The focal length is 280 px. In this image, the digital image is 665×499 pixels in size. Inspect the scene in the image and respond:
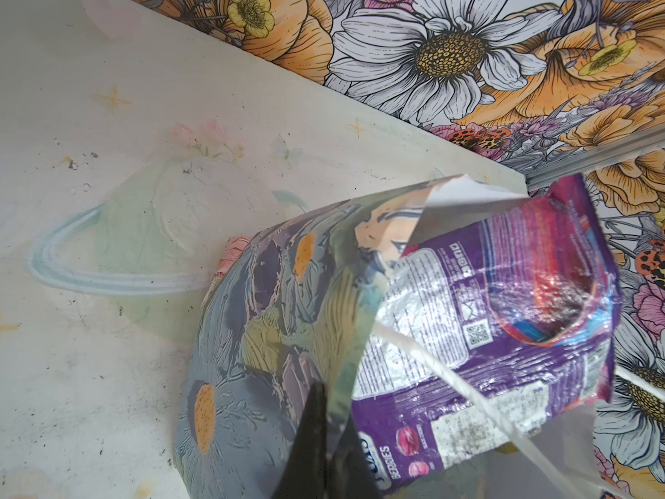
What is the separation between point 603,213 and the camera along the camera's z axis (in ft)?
2.33

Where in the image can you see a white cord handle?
(447, 371)

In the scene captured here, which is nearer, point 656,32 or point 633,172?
point 656,32

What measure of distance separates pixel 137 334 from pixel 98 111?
212 mm

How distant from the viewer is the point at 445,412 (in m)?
0.12

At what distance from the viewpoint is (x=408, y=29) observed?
1.225ft

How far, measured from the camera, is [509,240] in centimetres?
12.9

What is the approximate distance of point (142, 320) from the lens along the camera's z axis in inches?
10.43

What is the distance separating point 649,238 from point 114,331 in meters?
1.00

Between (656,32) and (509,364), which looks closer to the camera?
(509,364)

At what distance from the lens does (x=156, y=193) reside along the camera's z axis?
0.29 meters

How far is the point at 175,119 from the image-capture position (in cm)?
31.2

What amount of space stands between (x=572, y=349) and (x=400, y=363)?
3.21 inches

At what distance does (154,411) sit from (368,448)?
230 mm

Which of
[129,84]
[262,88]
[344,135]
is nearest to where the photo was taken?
[129,84]

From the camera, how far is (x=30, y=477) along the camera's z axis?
0.696ft

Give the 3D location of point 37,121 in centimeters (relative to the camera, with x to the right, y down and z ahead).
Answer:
(-27.1, -11.0, 24.8)

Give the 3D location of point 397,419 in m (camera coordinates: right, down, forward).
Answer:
(0.028, 0.068, 0.123)
